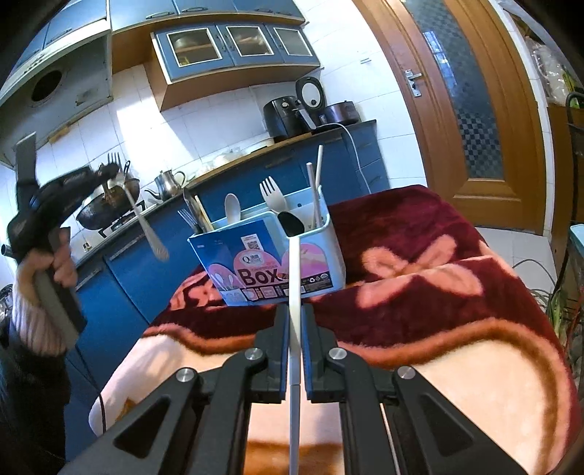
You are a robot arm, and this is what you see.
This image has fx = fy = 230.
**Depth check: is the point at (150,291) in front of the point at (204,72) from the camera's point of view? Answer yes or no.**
yes

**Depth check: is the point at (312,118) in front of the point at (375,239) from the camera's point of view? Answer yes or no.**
no

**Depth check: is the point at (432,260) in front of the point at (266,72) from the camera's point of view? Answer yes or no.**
yes

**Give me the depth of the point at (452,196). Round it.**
about 1.13 m

